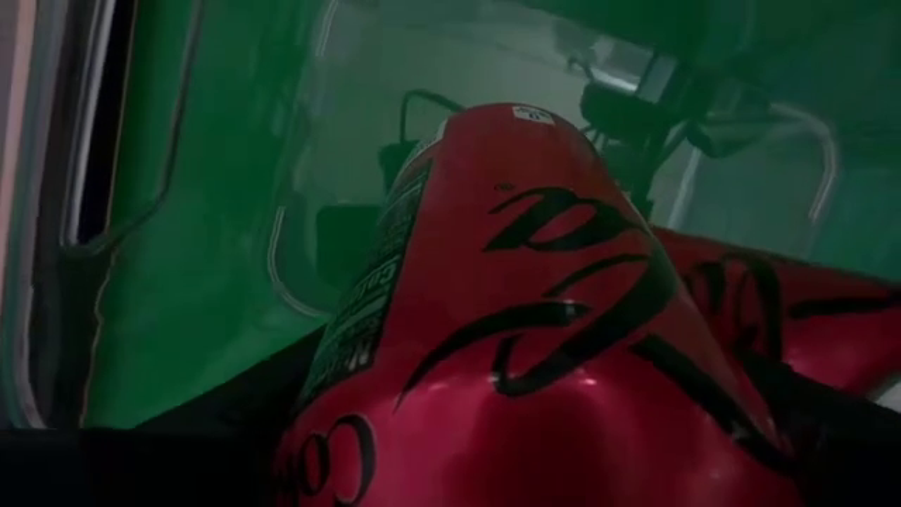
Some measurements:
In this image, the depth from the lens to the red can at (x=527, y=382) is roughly 0.051m.
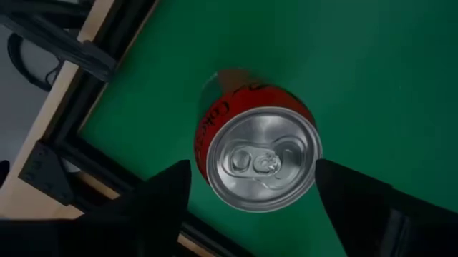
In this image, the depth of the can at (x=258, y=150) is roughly 0.114m.
